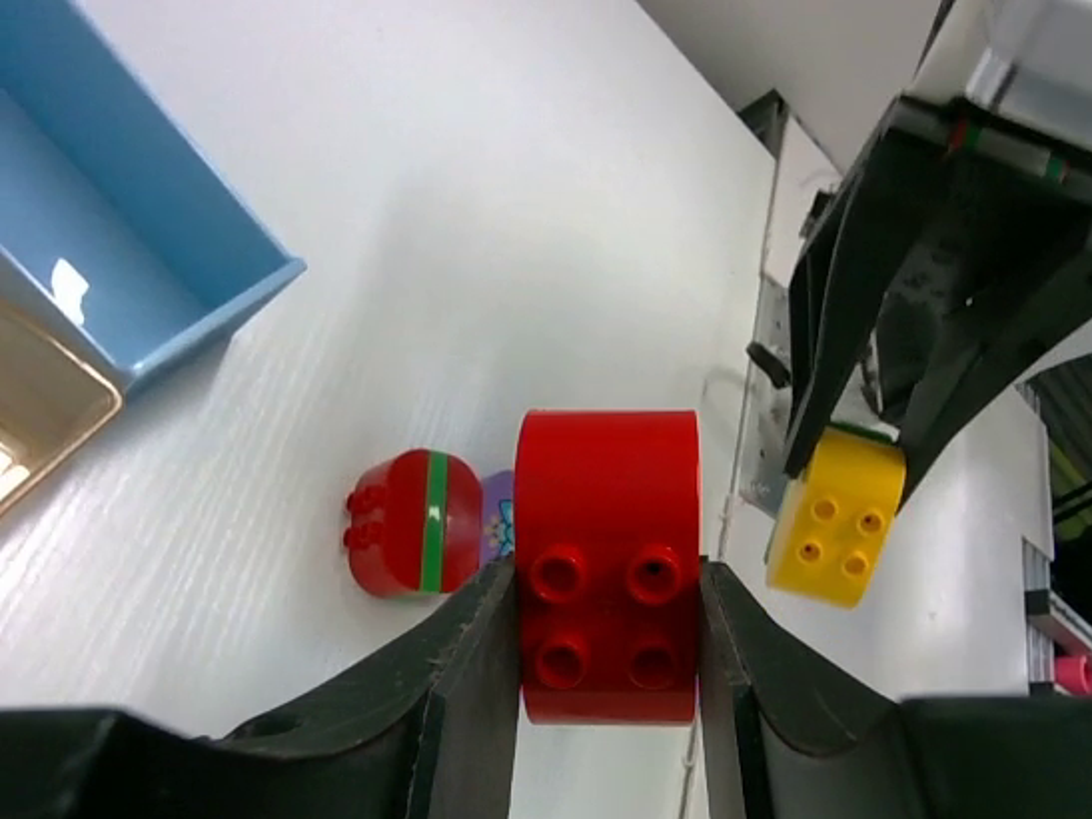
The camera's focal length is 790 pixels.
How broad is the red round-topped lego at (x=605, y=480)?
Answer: About 3.1 centimeters
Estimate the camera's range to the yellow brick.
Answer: About 26.5 centimeters
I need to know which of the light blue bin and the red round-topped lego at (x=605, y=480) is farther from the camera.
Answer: The light blue bin
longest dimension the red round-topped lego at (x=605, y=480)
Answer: About 5.5 centimeters
